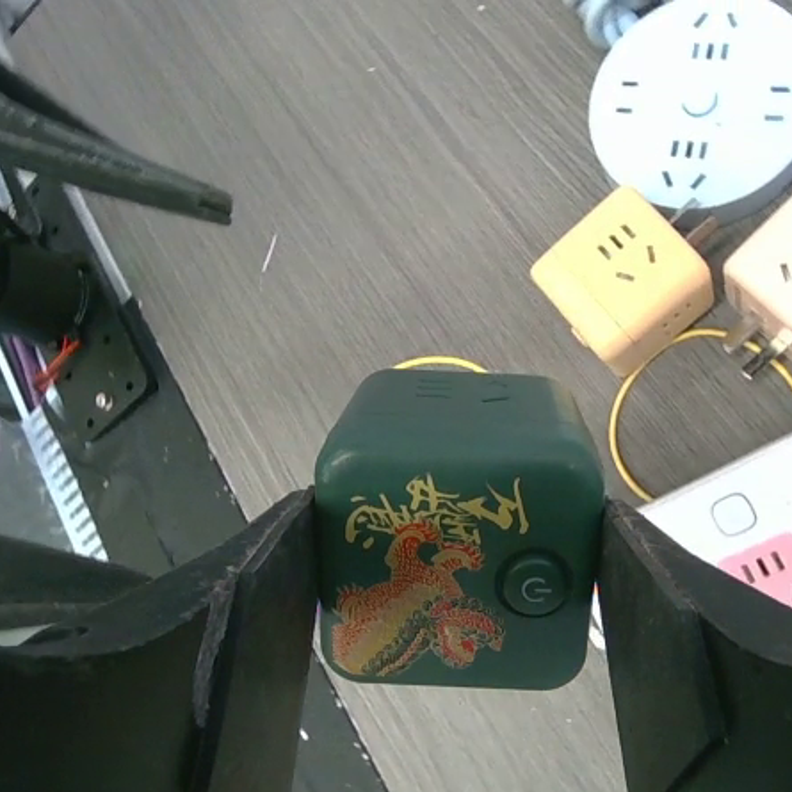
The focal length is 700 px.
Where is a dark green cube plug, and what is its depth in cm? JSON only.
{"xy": [460, 481], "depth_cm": 13.1}
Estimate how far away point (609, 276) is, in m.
0.289
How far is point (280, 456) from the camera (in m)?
0.409
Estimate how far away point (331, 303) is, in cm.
40.6
